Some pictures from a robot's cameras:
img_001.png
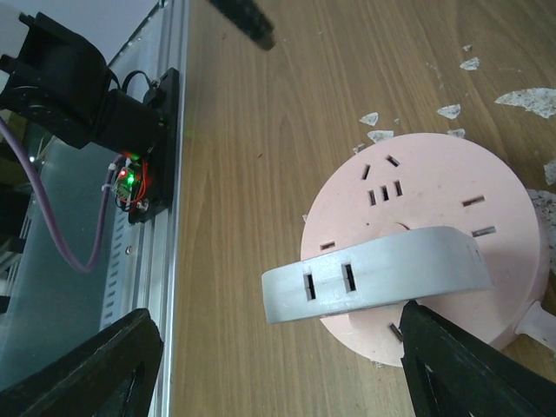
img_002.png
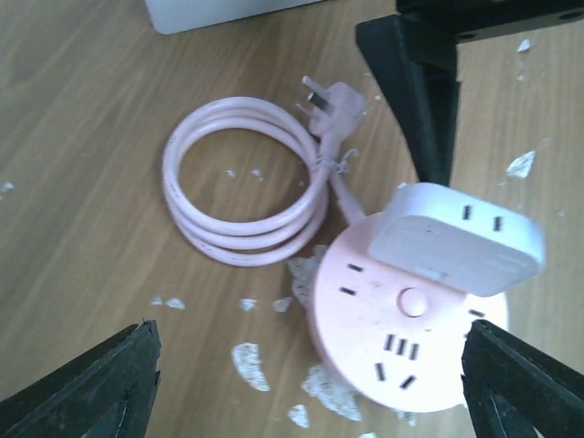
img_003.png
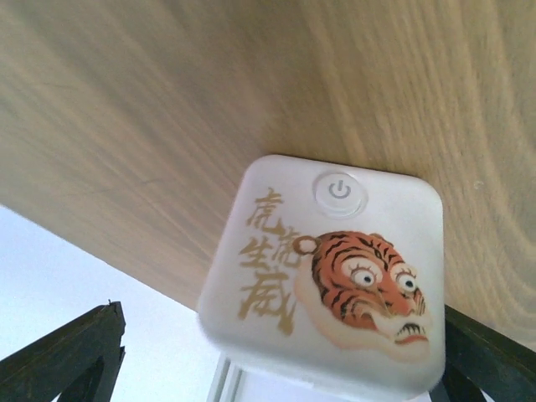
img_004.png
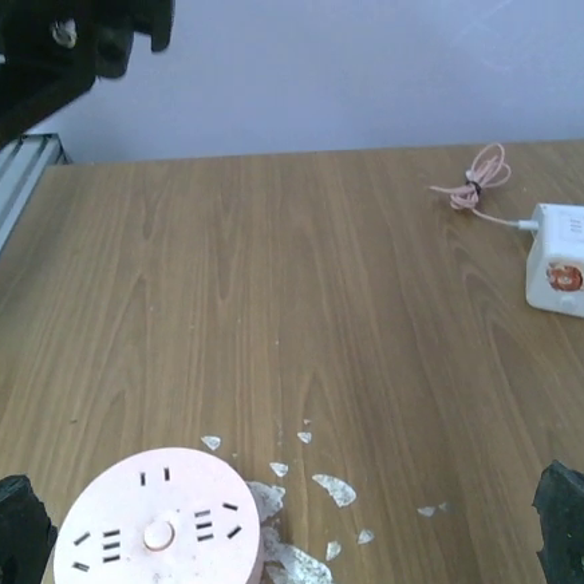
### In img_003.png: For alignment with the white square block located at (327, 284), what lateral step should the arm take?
right: 13 mm

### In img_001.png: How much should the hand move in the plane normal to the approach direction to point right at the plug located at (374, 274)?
right: 24 mm, then up: 19 mm

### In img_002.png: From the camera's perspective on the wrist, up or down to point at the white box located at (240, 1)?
up

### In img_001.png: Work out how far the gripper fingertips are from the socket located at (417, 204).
roughly 82 mm

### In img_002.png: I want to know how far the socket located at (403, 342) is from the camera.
roughly 181 mm

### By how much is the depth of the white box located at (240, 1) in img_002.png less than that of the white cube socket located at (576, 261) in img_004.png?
103 mm

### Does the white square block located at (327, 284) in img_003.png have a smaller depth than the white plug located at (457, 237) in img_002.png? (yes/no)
yes

